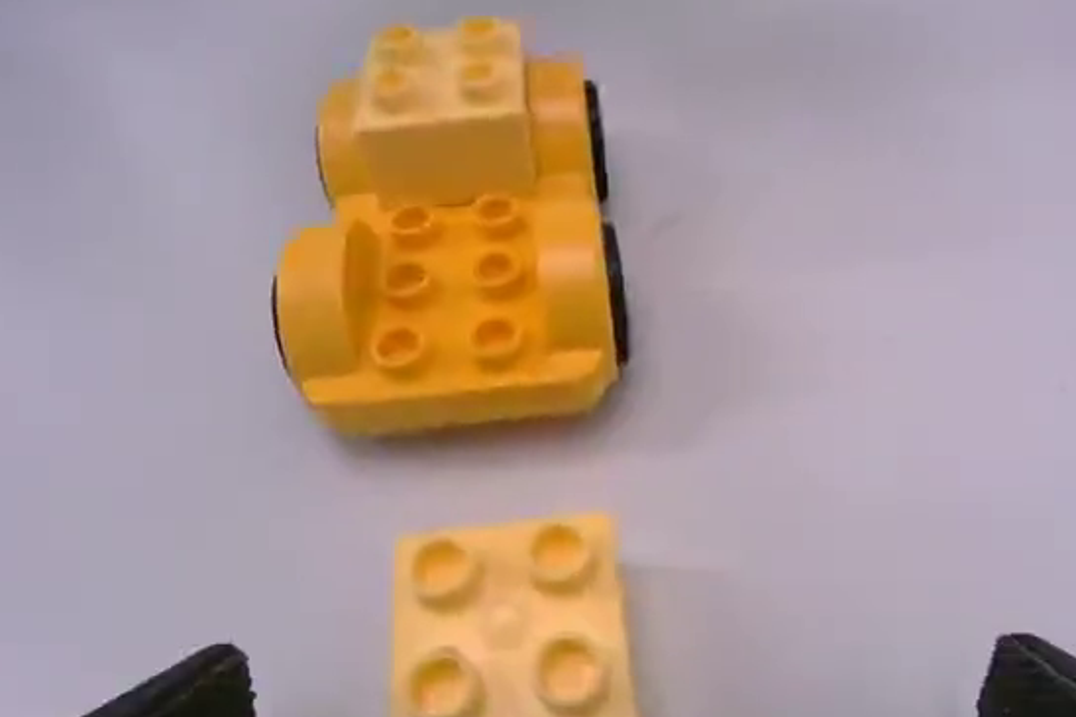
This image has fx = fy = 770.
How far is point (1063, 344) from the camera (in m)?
0.151
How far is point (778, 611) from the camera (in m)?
0.122
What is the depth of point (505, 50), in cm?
15.3
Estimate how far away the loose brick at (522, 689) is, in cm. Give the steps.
Real size ≈ 3.1 cm
Opposite edges: (391, 689), (635, 689)
Apparent size = 635 - 391 = 244 px
Depth = focal length × real size / apparent size = 770 × 3.1 / 244 = 9.8 cm
